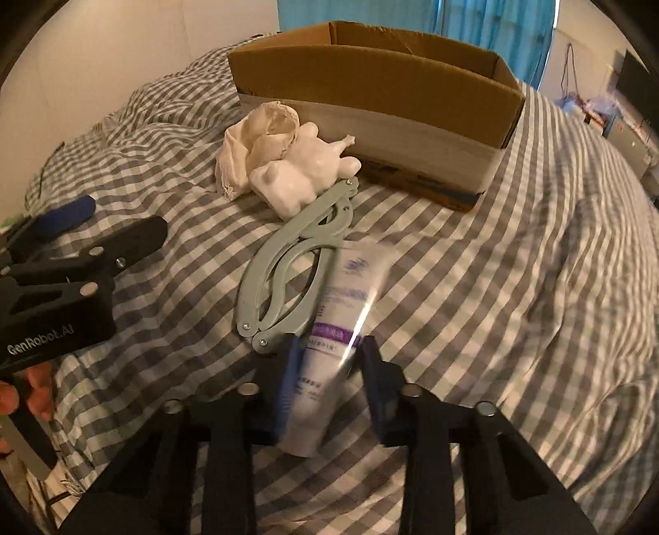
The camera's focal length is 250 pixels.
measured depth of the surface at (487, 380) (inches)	4.3
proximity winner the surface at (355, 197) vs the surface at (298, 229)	surface at (298, 229)
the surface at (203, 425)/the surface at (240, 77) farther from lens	surface at (240, 77)
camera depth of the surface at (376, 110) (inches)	5.3
